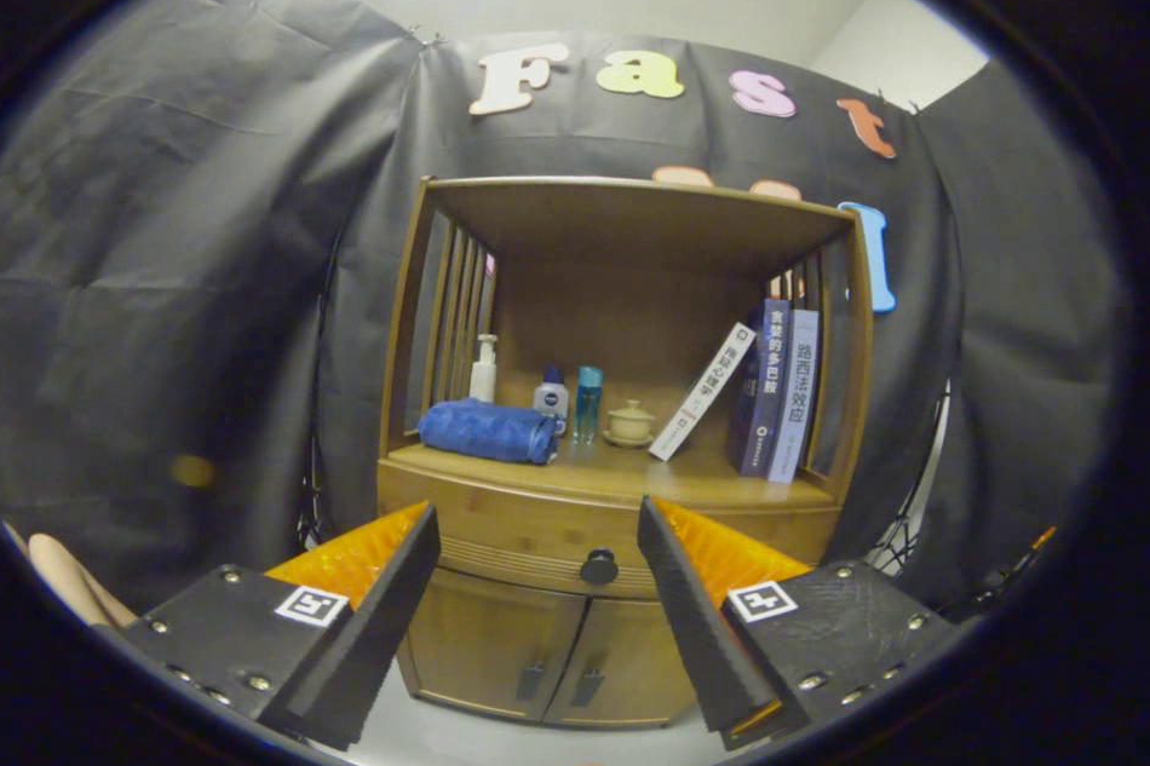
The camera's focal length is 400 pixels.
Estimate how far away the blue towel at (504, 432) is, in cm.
51.6
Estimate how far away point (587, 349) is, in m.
0.772
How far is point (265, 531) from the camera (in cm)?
58.6
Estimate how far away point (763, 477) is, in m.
0.460
